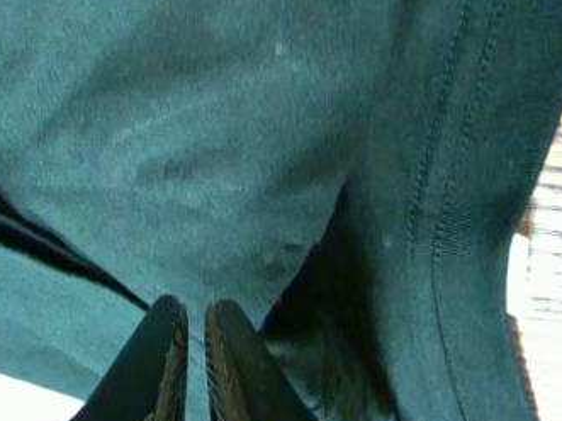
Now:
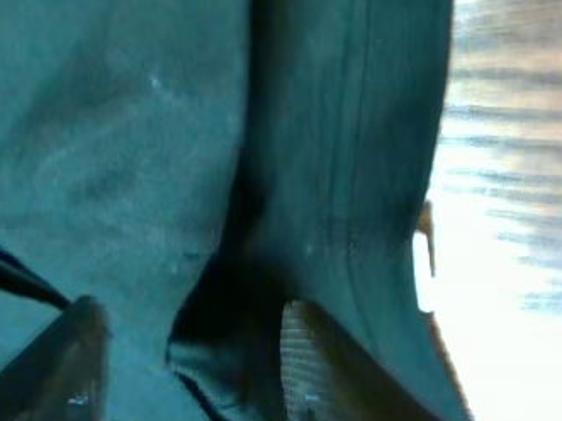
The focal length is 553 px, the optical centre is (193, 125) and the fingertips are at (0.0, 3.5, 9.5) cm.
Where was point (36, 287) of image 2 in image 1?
[86, 270]
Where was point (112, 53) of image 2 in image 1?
[216, 14]
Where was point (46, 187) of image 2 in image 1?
[115, 161]
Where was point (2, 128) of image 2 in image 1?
[57, 94]
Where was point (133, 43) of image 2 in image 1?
[247, 3]
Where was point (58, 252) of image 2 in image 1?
[119, 233]
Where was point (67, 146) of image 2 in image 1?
[153, 117]
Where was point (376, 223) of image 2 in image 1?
[469, 219]
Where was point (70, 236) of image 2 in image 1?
[137, 217]
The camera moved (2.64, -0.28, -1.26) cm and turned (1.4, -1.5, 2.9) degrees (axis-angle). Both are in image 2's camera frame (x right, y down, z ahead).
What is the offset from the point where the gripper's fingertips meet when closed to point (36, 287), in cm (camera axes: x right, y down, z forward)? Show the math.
Match in image 1: (86, 270)
Lens distortion: small
With the camera's turn undone = (86, 270) rotated by (-1.4, 1.5, -2.9) degrees = (108, 289)
Disparity in x = 108 − 36 = 72 px
Pixels from centre = 108 − 193 = -85 px
Depth = (focal length × move right − pixels from centre × move ahead) / disparity = (553 × 2.64 − (-85) × (-1.26)) / 72 = (1459.92 − 107.1) / 72 = 1352.82 / 72 = 18.8 cm
Right of the camera = (x − centre x) × depth / focal length = (36 − 193) × 18.8 / 553 = -5.3 cm
Down from the camera = (y − centre y) × depth / focal length = (287 − 125) × 18.8 / 553 = 5.5 cm
Offset = (right, down, depth) − fingertips = (-5.3, 5.5, 18.8) − (0.0, 3.5, 9.5) = (-5.3, 2.0, 9.3) cm
Between the fingers? no
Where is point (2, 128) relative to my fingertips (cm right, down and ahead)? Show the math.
Match in image 1: (57, 94)
Lens distortion: small
With the camera's turn undone = (57, 94) rotated by (-1.4, 1.5, -2.9) degrees = (71, 114)
Disparity in x = 71 − 2 = 69 px
Pixels from centre = 71 − 193 = -122 px
Depth = (focal length × move right − pixels from centre × move ahead) / disparity = (553 × 2.64 − (-122) × (-1.26)) / 69 = (1459.92 − 153.72) / 69 = 1306.2 / 69 = 18.9 cm
Right of the camera = (x − centre x) × depth / focal length = (2 − 193) × 18.9 / 553 = -6.5 cm
Down from the camera = (y − centre y) × depth / focal length = (128 − 125) × 18.9 / 553 = 0.1 cm
Offset = (right, down, depth) − fingertips = (-6.5, 0.1, 18.9) − (0.0, 3.5, 9.5) = (-6.5, -3.4, 9.4) cm
Between the fingers? no
